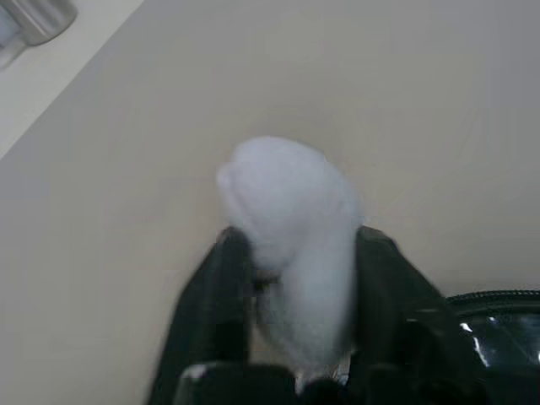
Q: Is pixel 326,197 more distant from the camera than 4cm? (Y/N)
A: Y
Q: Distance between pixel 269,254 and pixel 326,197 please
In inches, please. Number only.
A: 0.8
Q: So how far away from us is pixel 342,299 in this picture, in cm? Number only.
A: 7.4
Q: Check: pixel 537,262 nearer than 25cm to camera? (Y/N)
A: Y
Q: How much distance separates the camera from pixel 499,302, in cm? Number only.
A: 11.4
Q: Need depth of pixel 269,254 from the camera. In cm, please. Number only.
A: 7.9
